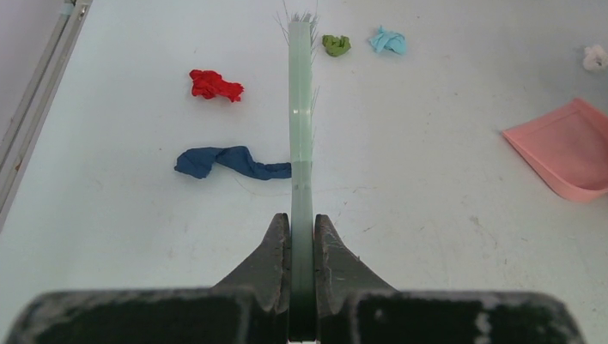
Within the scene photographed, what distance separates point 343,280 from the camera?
80 mm

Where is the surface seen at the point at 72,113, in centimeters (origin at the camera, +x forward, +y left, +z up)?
(45.7, 28.4, 7.1)

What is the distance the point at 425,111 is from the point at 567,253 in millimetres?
229

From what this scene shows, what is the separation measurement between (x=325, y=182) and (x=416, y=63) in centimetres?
23.8

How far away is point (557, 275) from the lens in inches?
14.81

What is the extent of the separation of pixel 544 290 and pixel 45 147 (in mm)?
570

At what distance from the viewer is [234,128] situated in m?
0.454

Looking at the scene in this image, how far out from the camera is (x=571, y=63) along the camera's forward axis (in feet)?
1.782

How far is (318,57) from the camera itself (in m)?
0.522

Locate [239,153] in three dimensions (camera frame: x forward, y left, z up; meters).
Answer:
(0.418, 0.073, 0.020)

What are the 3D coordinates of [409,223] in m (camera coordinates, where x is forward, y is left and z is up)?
(0.400, -0.115, -0.057)

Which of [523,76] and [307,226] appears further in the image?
[523,76]

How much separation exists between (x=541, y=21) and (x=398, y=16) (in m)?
0.237

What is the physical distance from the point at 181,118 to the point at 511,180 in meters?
0.406

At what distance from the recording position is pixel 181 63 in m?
0.505

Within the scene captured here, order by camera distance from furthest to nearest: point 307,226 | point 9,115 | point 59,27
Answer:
1. point 59,27
2. point 9,115
3. point 307,226

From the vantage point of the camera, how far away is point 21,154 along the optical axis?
448 millimetres

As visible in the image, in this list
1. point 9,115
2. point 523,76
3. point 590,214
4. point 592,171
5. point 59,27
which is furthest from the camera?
point 59,27

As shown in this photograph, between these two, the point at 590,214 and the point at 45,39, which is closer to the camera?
the point at 590,214

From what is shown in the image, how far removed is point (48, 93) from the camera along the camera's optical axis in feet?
1.630

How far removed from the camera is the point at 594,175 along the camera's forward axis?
17.39 inches

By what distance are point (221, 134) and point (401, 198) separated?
0.740 ft

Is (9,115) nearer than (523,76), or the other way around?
(9,115)
